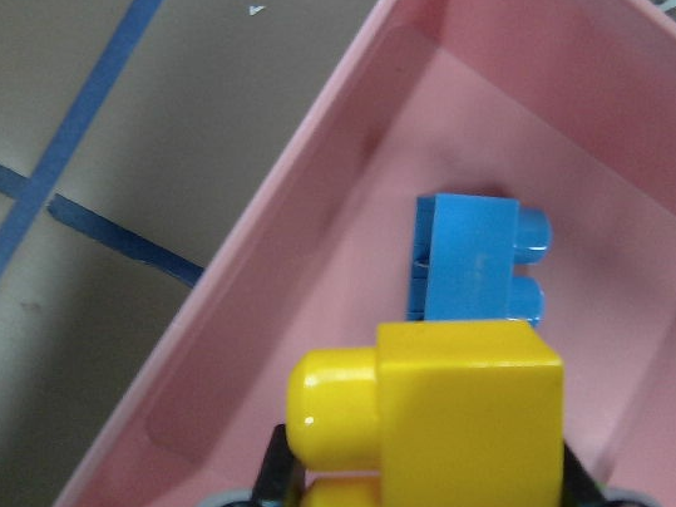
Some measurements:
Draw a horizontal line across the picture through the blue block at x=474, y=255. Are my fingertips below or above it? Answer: Below.
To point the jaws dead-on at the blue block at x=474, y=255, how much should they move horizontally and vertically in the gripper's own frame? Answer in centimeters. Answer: 2.8 cm right, 4.0 cm up.
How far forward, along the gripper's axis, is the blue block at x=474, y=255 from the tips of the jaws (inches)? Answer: 3.7 in.
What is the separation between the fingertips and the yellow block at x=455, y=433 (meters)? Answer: 0.045 m.
